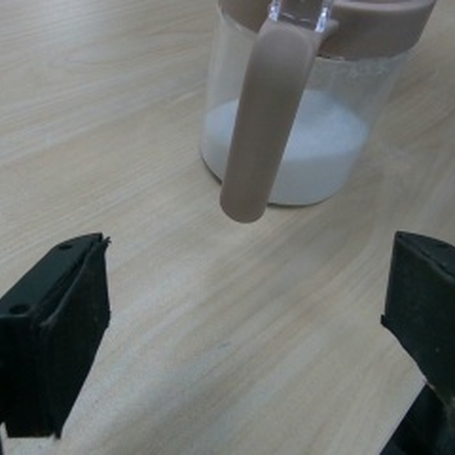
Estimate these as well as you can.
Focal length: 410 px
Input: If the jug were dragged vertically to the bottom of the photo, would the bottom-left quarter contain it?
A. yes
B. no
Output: B
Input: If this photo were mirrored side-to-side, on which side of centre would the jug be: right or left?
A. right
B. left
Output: B
